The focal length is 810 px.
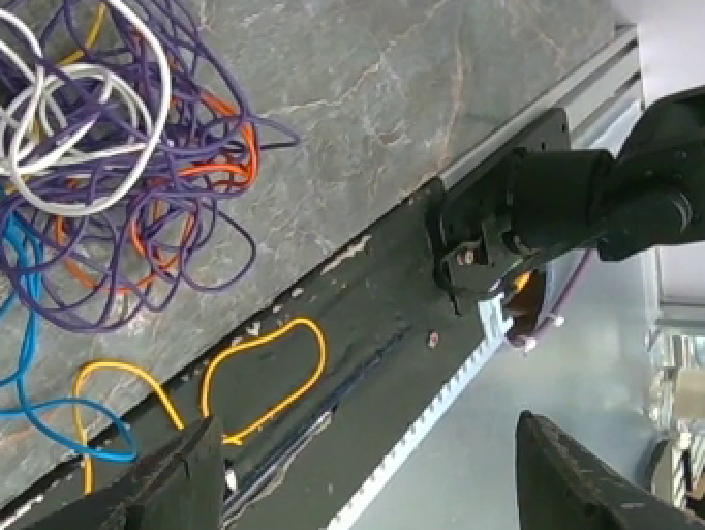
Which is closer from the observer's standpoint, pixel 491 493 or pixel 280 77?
pixel 280 77

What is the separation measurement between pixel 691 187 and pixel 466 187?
0.412 ft

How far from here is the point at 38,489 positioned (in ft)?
0.87

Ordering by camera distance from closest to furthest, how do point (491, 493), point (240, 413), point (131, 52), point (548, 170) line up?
1. point (131, 52)
2. point (240, 413)
3. point (548, 170)
4. point (491, 493)

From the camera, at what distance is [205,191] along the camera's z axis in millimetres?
266

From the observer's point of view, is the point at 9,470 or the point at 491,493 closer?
the point at 9,470

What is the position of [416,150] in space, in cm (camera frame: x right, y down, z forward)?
(3.5, -6.2, 45.1)

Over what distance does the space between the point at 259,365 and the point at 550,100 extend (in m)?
0.35

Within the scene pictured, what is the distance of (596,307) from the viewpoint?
0.69 m

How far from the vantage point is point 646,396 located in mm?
819

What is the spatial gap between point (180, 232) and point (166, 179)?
0.06 meters

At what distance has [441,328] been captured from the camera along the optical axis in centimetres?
47.0

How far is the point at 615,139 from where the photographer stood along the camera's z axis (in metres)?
0.71

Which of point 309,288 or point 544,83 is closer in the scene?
point 309,288

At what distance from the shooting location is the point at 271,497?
0.35 meters

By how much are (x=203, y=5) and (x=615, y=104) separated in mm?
482

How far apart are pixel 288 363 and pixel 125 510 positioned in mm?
269

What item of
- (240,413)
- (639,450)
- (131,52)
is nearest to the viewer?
(131,52)

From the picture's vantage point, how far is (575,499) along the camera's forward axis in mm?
100

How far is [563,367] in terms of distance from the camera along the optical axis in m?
0.63

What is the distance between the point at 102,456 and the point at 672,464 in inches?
29.48

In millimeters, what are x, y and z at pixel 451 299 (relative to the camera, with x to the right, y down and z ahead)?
(59, 21, 477)

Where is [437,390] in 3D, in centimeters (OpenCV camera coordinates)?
(4.9, 7.3, 46.8)
